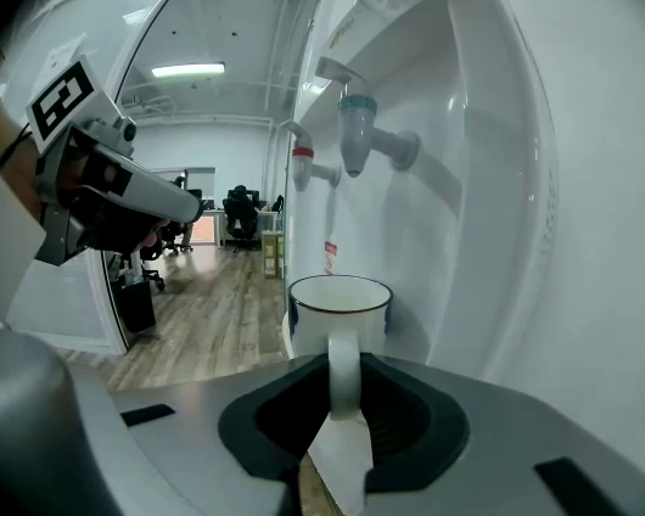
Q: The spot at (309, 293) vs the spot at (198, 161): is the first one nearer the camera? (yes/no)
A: yes
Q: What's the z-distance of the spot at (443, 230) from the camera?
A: 95 millimetres
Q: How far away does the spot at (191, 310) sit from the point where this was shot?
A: 1146 millimetres
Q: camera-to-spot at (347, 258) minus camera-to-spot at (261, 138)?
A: -3504 millimetres
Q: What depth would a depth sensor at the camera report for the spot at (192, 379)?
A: 598 millimetres
